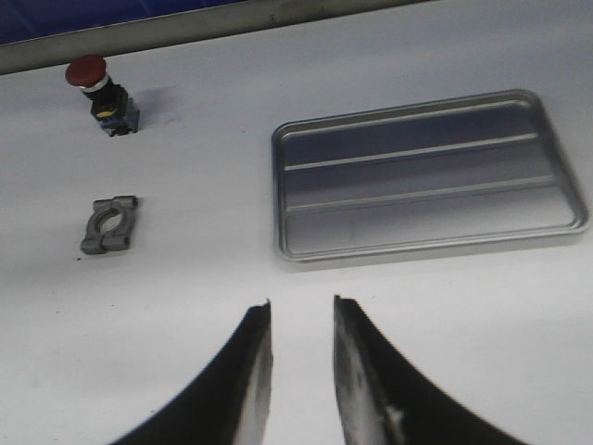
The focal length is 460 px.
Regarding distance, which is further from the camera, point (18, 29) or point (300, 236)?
point (18, 29)

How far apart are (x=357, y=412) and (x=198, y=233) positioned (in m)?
0.31

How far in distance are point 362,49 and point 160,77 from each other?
0.22 m

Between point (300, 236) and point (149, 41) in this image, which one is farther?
point (149, 41)

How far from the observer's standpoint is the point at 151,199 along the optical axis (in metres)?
0.42

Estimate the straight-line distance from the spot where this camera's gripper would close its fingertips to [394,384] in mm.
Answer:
43

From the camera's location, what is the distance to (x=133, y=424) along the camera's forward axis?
0.32 meters

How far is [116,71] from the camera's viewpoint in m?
0.53

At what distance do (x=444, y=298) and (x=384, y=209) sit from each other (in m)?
0.08

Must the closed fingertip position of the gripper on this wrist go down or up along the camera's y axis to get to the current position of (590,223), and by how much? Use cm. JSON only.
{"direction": "up", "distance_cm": 2.3}

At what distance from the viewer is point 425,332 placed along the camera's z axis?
0.32m

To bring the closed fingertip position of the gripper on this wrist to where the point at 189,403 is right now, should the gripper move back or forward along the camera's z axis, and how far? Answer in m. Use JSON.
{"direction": "back", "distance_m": 0.044}

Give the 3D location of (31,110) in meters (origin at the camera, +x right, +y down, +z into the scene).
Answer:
(-0.295, -0.114, 0.518)

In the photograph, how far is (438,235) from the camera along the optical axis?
353mm

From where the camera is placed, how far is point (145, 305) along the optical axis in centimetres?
36.8

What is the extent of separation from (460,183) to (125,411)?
0.31 meters

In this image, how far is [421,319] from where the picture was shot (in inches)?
12.76

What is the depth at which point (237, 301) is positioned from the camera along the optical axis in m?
0.36

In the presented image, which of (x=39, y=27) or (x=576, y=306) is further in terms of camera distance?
(x=39, y=27)

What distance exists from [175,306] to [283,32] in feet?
1.06

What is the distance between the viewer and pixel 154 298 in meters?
0.37

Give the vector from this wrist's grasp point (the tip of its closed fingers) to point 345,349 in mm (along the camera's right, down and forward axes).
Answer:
(9, 0, -9)

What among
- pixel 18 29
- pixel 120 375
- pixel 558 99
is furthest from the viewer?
pixel 18 29

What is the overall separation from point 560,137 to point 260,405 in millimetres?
374

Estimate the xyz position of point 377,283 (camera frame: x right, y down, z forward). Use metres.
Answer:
(0.063, 0.054, 0.344)

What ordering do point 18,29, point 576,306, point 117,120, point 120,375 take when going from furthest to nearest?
point 18,29, point 117,120, point 120,375, point 576,306

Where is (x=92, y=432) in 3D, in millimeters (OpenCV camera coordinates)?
(-141, 155, 323)
